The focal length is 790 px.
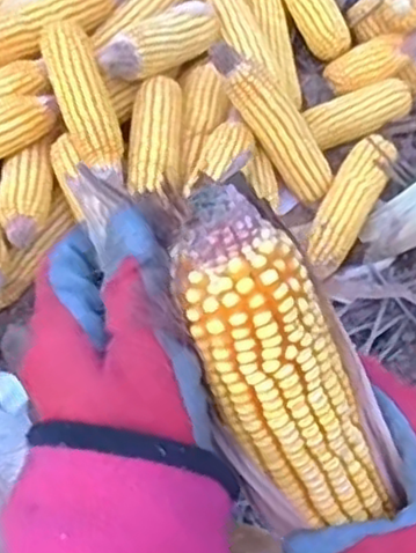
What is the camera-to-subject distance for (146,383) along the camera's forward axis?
0.874 feet

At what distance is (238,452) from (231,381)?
0.037 metres

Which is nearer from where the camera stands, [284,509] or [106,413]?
[106,413]

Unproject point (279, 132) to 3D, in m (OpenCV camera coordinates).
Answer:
(0.081, -0.161, 0.915)

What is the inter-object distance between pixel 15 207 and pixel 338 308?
14.76 inches

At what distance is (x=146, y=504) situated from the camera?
251mm

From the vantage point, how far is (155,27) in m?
0.923

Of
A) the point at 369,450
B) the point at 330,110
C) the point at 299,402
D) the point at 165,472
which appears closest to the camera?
the point at 165,472

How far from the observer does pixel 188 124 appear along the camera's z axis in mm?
934

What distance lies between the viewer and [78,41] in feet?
2.840

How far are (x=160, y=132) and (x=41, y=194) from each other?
0.149 meters

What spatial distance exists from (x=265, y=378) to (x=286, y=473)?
0.156 feet

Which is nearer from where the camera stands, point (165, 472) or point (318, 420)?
point (165, 472)

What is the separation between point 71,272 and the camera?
30.0cm

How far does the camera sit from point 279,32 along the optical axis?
1.071 meters

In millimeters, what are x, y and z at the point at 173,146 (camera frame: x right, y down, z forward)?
(-39, -145, 911)

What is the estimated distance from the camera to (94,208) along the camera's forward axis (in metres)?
0.302

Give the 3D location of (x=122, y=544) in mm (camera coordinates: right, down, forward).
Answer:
(-27, 85, 245)

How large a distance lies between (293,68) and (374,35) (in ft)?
0.415

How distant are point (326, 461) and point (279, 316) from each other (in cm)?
6.8

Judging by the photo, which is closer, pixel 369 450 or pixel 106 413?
pixel 106 413

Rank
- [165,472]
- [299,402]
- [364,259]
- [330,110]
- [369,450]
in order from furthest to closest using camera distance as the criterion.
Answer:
1. [330,110]
2. [364,259]
3. [369,450]
4. [299,402]
5. [165,472]

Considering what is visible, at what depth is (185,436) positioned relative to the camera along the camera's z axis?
268 millimetres
